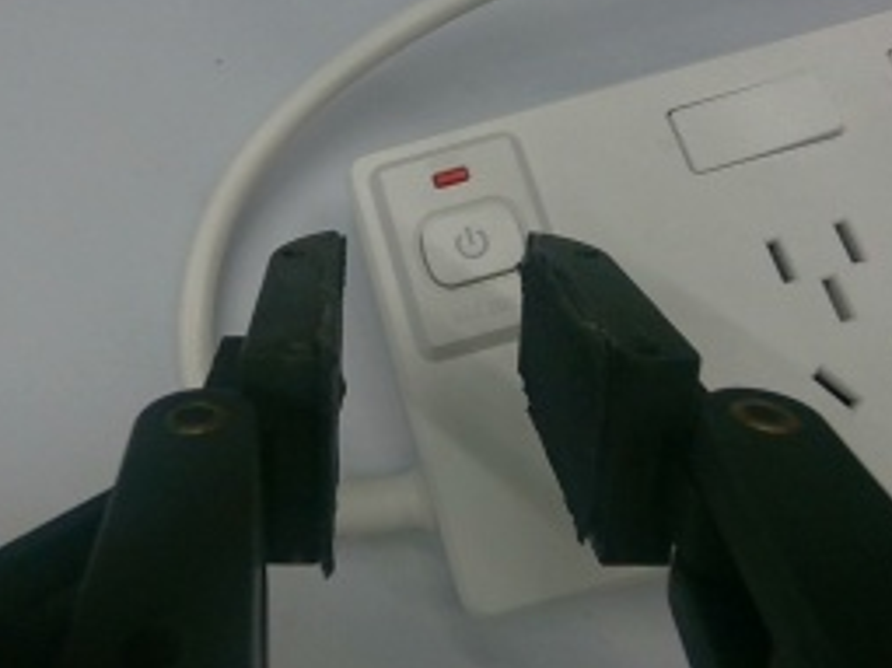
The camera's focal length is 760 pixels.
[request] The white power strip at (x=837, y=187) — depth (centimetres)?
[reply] 13.8
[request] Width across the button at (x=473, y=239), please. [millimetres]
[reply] 19
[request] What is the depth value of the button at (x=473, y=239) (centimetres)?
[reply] 13.9
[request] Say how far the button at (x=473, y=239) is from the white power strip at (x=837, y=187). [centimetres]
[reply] 6.7
